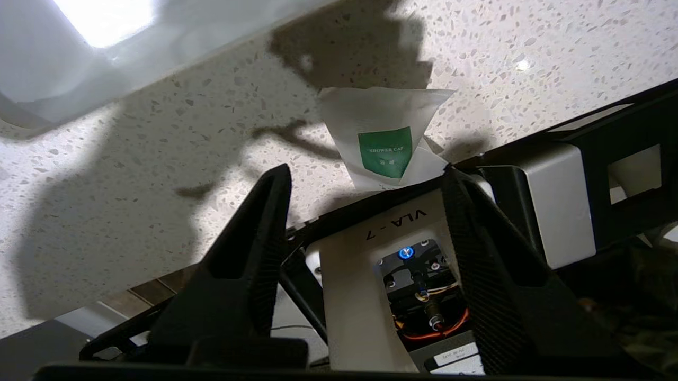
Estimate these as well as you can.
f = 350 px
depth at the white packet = 17.9 centimeters
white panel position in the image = <360, 286>
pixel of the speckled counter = <158, 158>
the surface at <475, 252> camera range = 10.3 centimeters
